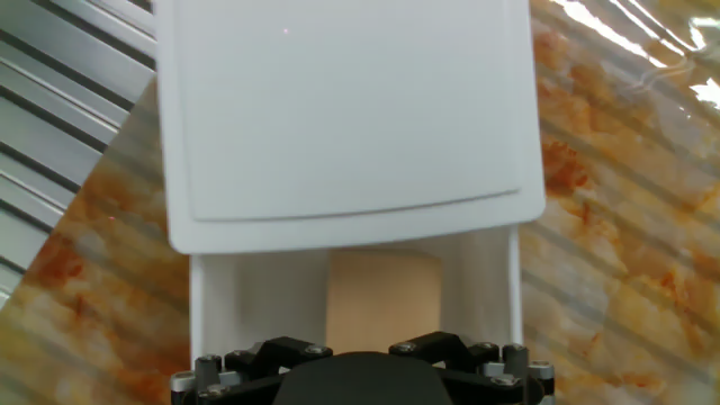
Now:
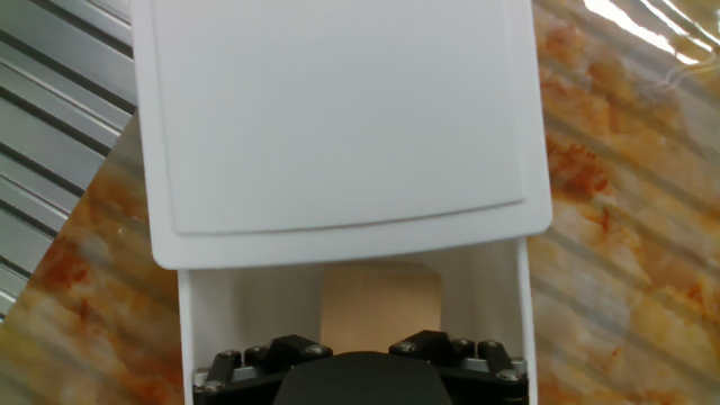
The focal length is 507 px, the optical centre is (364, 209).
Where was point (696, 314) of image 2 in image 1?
[669, 301]
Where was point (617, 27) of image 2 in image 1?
[595, 31]
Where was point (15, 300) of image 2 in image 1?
[8, 297]
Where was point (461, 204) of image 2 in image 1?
[464, 195]
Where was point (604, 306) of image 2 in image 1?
[585, 295]
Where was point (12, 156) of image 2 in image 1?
[6, 152]
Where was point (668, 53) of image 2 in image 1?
[642, 57]
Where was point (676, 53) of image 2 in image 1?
[649, 57]
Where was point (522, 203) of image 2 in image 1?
[517, 192]
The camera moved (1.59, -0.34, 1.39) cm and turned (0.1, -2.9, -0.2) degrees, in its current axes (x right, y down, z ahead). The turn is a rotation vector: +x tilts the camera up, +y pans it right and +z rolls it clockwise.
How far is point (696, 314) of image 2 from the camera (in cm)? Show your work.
Same point in image 1: (669, 301)
Lens distortion: small
Corrected for the turn = (669, 301) rotated by (-0.1, 2.9, 0.2) degrees = (705, 306)
Disparity in x = 705 − 696 = 9 px, too small to triangulate
Estimated depth ≈ 41.4 cm
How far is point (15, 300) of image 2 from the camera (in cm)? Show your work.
Same point in image 1: (8, 297)
Lens distortion: small
Corrected for the turn = (8, 297) rotated by (-0.1, 2.9, 0.2) degrees = (45, 294)
Disparity in x = 45 − 15 = 30 px
Pixels from centre = 45 − 364 = -319 px
Depth = (focal length × move right − pixels from centre × move ahead) ÷ disparity = (507 × 1.59 − (-319) × 1.39) ÷ 30 = (806.13 − (-443.41)) ÷ 30 = 1249.54 ÷ 30 = 41.7 cm
